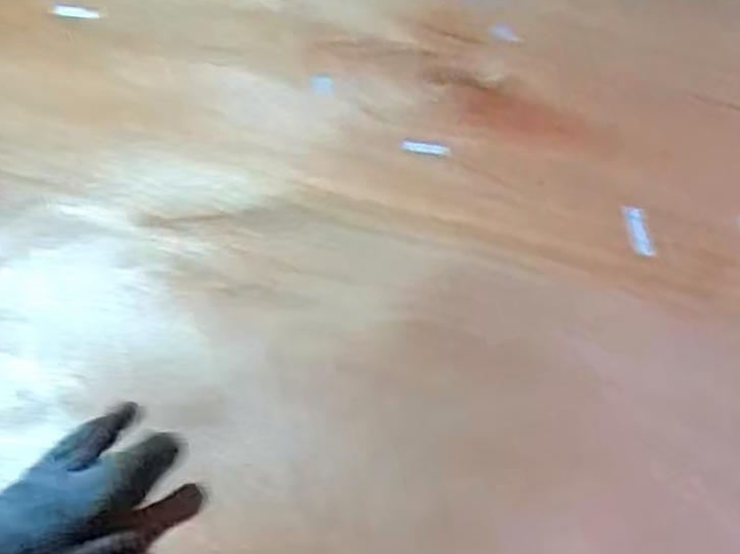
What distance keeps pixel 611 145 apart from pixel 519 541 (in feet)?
1.485

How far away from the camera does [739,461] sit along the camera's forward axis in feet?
2.001

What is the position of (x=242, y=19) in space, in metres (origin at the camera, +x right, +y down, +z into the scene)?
(-0.149, -0.302, 0.945)

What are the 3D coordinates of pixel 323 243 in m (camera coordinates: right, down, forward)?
(-0.042, -0.030, 0.727)

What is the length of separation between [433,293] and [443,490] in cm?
18.9

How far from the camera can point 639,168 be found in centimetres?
81.1

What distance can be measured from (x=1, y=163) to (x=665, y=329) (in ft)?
2.065

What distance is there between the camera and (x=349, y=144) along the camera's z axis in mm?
812

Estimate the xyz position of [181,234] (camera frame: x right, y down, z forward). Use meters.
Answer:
(-0.171, -0.038, 0.726)

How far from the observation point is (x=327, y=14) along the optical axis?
1.011 metres

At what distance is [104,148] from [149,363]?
25.5 cm

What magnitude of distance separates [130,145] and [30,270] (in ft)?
0.561

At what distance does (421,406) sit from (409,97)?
1.352 ft

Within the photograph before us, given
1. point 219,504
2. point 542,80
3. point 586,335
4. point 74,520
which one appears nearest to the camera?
point 74,520

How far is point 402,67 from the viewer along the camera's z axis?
3.136 ft

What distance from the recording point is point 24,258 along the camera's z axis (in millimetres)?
702

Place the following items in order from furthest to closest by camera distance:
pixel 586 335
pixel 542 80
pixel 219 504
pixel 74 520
pixel 542 80
pixel 586 335
pixel 219 504
pixel 74 520

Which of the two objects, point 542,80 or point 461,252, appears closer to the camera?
point 461,252

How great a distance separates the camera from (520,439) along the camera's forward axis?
61.7 centimetres

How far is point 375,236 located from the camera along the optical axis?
2.423 ft

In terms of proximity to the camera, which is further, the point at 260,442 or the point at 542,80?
the point at 542,80

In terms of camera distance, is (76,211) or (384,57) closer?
(76,211)

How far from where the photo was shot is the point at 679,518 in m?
0.590
